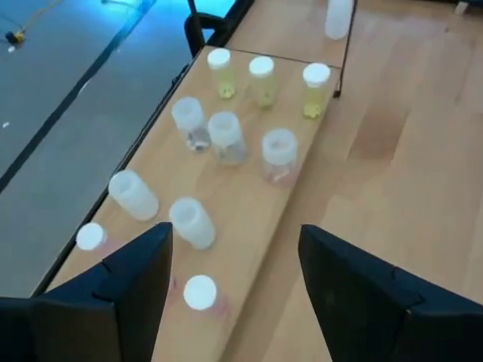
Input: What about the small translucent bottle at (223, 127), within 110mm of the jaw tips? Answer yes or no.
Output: No
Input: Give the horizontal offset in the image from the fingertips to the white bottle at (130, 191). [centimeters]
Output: 9cm left, approximately.
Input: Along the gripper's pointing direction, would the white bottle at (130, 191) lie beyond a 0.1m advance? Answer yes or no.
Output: Yes
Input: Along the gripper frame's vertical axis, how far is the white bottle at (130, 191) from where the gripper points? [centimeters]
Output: It's 6cm down in the gripper's frame.
